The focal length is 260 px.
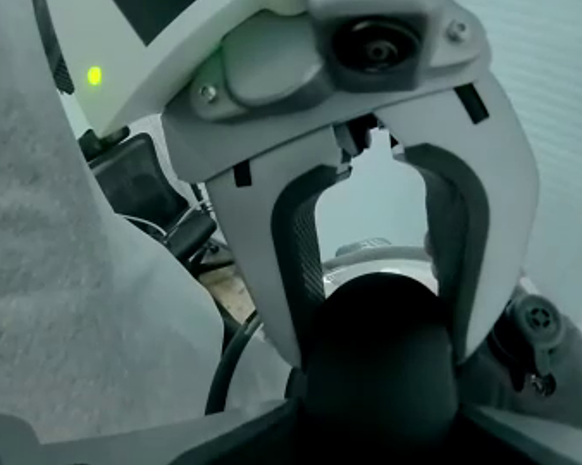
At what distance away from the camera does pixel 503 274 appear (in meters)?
0.078

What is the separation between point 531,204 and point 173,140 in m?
0.143

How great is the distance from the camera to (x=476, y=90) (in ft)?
0.236

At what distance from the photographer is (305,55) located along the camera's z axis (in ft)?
0.245

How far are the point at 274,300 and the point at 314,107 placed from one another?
3.00 inches

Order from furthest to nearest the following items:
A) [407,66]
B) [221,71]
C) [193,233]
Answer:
[193,233] → [221,71] → [407,66]

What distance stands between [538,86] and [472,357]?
46.4cm

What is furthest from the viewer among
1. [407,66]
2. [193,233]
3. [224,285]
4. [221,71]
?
[224,285]

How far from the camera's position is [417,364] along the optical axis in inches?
2.88

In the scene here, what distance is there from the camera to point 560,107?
26.3 centimetres

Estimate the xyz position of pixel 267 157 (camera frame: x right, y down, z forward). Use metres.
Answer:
(-0.009, -0.028, 0.100)

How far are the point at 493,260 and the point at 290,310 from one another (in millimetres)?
87

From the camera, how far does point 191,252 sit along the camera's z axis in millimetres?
1385

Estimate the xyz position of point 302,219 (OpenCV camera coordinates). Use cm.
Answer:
(0.5, -0.6, 11.4)

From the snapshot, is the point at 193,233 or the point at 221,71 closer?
the point at 221,71

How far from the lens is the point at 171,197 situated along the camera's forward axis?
1658 mm

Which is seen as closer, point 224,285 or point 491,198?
point 491,198

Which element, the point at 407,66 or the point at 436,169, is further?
the point at 436,169

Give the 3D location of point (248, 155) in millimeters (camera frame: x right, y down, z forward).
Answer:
(-16, -28, 100)

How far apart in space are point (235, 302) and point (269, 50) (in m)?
1.594

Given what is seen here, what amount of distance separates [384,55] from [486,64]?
0.119 ft

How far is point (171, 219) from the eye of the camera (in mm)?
1632

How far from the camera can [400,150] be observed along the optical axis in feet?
0.294
